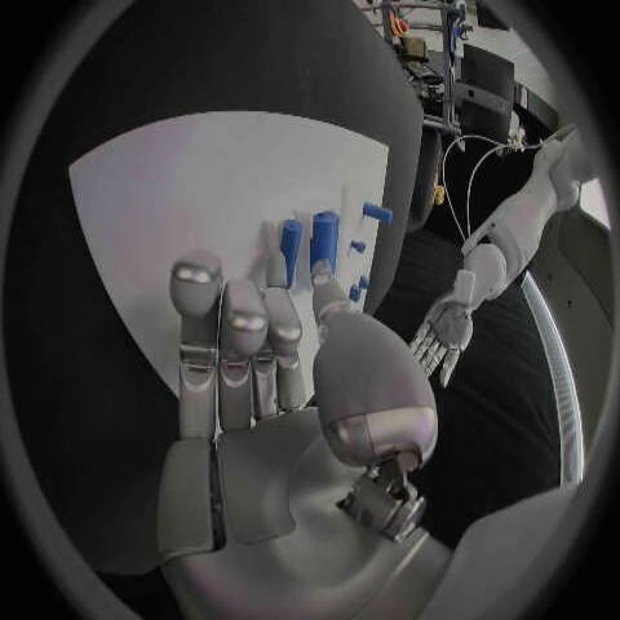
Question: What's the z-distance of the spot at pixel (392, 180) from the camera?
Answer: 308 millimeters

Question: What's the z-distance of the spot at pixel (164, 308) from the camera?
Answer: 86 millimeters

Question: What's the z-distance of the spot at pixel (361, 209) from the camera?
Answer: 228 millimeters

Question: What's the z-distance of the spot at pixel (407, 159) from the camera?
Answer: 354 millimeters

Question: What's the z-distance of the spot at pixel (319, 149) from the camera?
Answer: 131 millimeters

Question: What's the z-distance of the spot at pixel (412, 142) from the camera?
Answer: 348 millimeters

